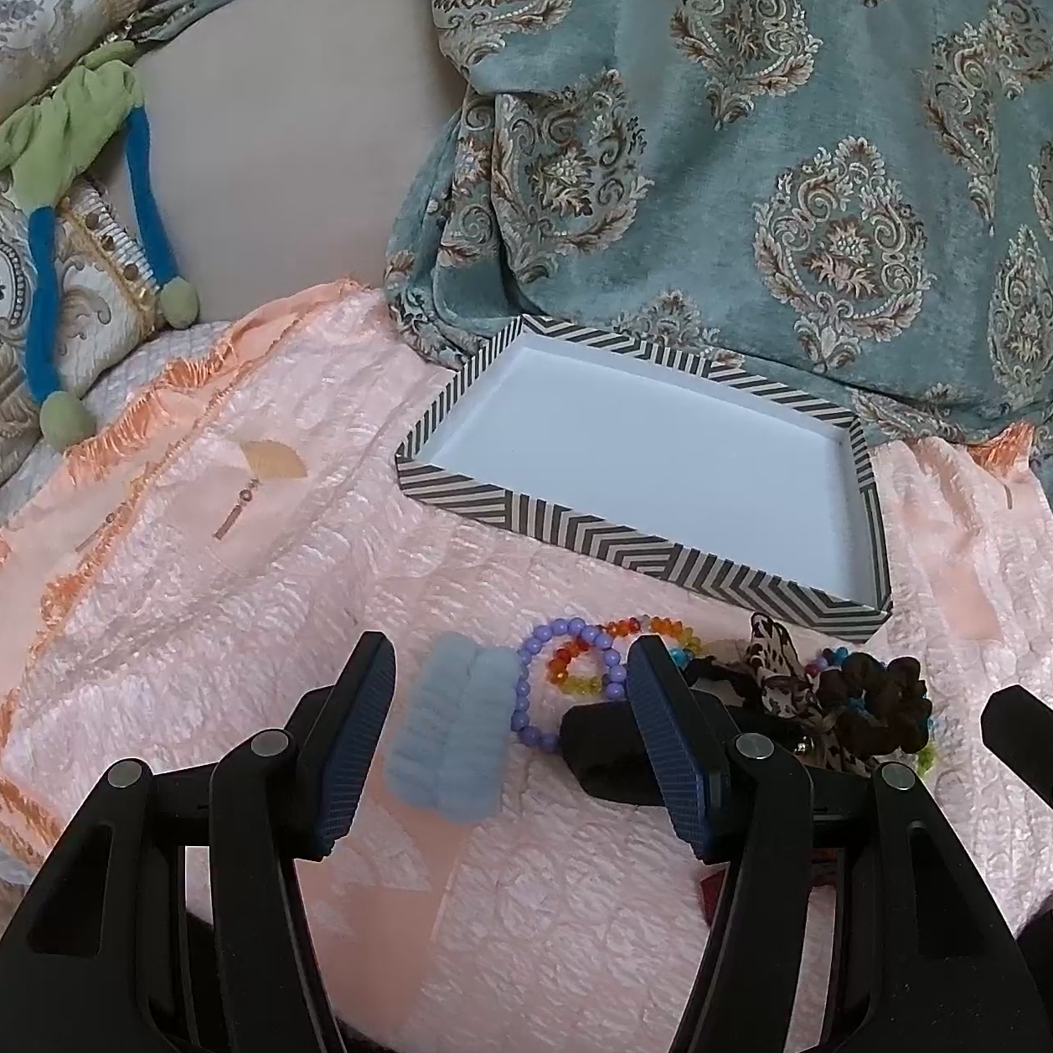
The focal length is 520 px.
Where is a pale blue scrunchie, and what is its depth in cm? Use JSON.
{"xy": [447, 752], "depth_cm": 19.1}
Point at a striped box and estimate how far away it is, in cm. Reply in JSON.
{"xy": [722, 578], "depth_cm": 28.0}
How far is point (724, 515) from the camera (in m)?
0.341
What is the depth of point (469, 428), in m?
0.395
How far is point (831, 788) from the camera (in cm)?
6.5
